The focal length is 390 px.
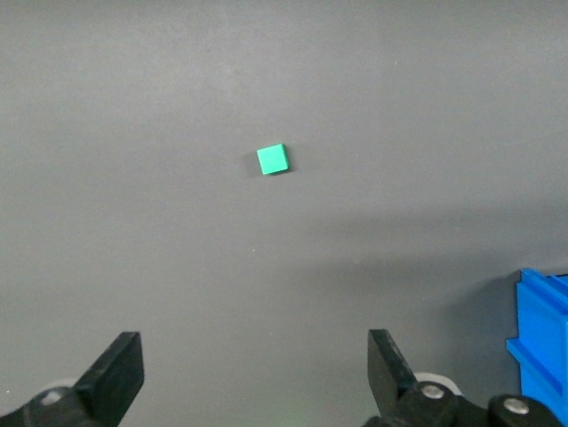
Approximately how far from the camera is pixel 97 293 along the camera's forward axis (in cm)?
63.5

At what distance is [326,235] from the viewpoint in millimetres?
591

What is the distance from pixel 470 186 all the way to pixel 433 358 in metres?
0.29

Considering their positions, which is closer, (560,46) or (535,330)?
(560,46)

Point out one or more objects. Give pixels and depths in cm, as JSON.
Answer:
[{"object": "blue bin", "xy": [555, 344], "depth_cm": 49.9}]

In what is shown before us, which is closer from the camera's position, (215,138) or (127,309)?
(215,138)

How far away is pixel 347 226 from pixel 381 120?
16.2 cm

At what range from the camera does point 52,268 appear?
0.63 metres

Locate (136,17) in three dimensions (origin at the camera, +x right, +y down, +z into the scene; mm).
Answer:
(-207, -275, 533)

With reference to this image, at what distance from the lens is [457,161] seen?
55.5 cm

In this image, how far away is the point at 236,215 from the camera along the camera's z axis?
592 millimetres

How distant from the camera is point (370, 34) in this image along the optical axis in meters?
0.52

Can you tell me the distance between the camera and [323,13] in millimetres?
519

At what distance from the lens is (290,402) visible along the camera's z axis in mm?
663

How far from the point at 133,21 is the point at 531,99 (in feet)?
1.85

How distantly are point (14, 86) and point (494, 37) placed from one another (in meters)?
0.69

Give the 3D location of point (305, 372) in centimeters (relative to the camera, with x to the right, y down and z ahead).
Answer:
(3.6, 26.7, 64.8)

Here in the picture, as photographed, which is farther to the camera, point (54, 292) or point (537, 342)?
point (54, 292)
